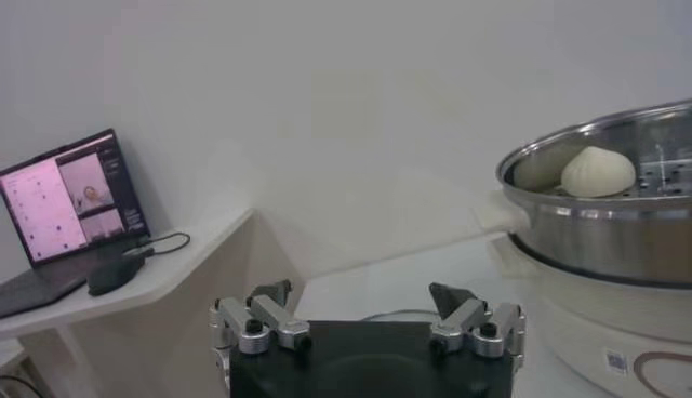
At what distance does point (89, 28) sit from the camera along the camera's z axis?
74.7 centimetres

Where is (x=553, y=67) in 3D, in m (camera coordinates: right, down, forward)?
(0.376, -0.243, 0.646)

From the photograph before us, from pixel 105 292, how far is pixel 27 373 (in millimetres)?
864

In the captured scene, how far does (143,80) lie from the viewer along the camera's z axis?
30.03 inches

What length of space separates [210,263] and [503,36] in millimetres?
797

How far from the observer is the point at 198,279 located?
881 mm

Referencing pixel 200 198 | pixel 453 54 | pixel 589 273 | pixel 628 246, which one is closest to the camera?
pixel 628 246

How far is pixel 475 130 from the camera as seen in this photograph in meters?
0.699

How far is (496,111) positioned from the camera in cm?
68.4

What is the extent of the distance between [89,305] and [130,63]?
51.7 centimetres

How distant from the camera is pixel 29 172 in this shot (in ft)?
2.733

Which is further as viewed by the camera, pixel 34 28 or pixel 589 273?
pixel 34 28

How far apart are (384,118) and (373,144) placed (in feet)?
0.185

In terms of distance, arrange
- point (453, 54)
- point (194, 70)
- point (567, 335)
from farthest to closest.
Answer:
1. point (194, 70)
2. point (453, 54)
3. point (567, 335)

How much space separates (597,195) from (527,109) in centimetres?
30.2

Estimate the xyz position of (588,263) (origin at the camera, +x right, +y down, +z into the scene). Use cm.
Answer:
(20.6, 5.4, 30.1)

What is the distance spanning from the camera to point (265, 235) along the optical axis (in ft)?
2.703

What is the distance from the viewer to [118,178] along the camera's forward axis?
79.3 centimetres

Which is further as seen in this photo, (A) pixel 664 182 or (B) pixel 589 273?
(A) pixel 664 182

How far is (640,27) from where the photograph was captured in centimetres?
60.0

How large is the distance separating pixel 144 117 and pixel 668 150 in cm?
92.5

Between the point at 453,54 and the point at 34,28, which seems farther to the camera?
the point at 34,28

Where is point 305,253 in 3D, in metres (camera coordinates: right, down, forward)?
(-0.098, 0.122, 0.822)
